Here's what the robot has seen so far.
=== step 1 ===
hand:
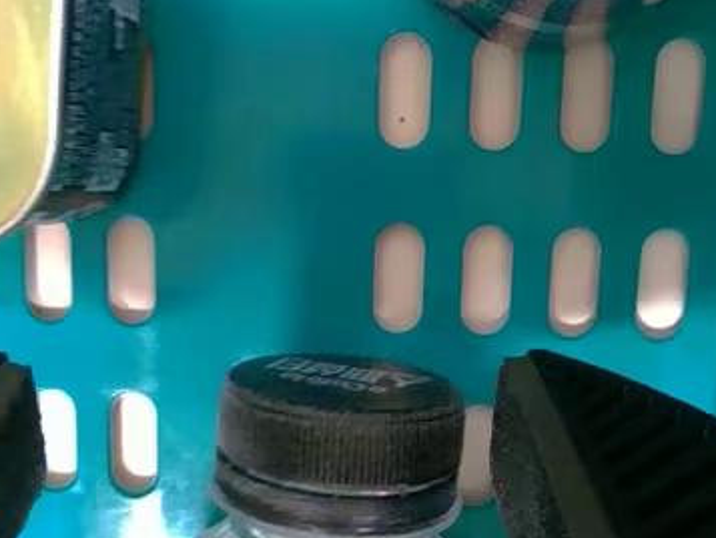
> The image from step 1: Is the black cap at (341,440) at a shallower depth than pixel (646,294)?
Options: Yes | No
Yes
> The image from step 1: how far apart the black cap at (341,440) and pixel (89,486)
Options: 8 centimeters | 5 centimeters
8 centimeters
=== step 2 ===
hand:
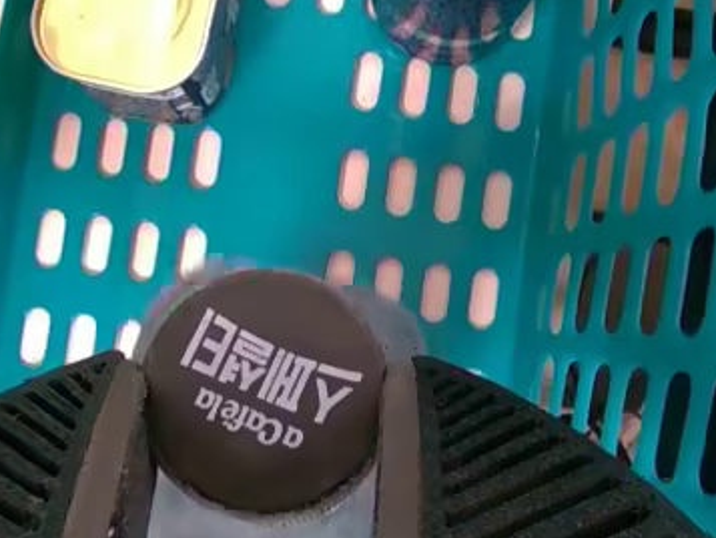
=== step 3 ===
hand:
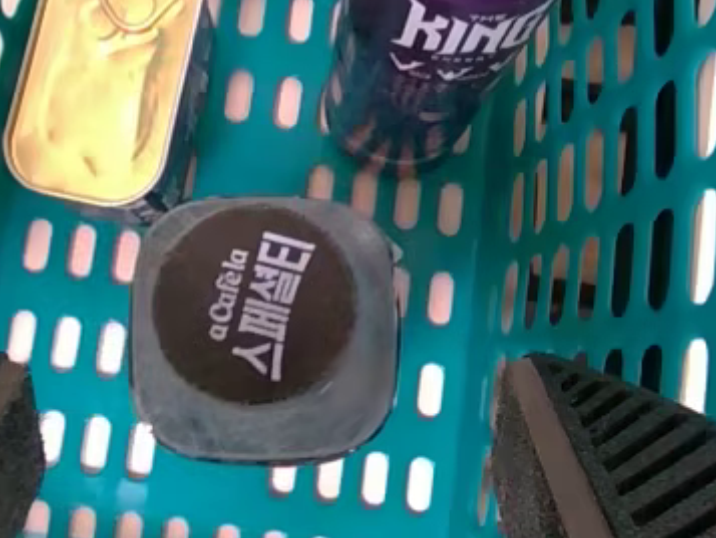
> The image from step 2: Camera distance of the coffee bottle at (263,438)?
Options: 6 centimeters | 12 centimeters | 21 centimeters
12 centimeters
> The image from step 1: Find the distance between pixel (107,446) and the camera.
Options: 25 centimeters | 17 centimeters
17 centimeters
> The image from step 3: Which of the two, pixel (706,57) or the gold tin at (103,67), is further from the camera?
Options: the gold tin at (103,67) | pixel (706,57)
the gold tin at (103,67)
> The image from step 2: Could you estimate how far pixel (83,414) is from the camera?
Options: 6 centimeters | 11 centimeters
11 centimeters
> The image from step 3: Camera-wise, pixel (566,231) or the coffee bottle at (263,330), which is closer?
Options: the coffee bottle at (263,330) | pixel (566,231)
the coffee bottle at (263,330)
